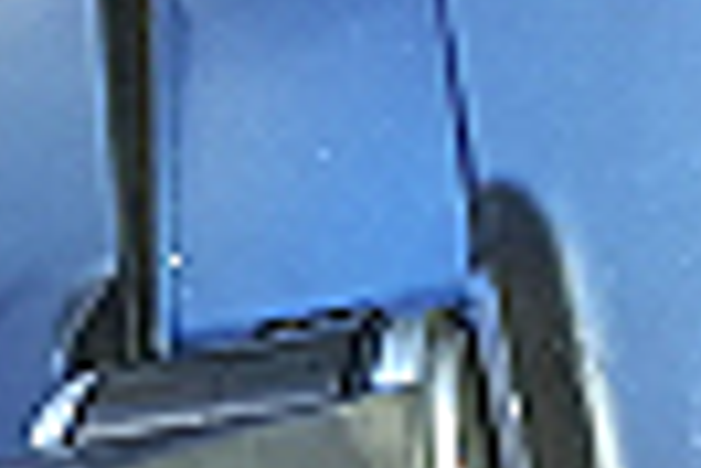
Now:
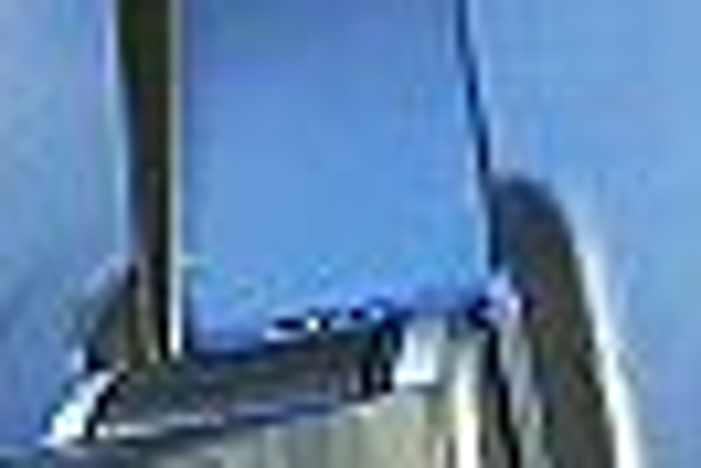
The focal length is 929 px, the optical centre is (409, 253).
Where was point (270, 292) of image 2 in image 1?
[258, 292]
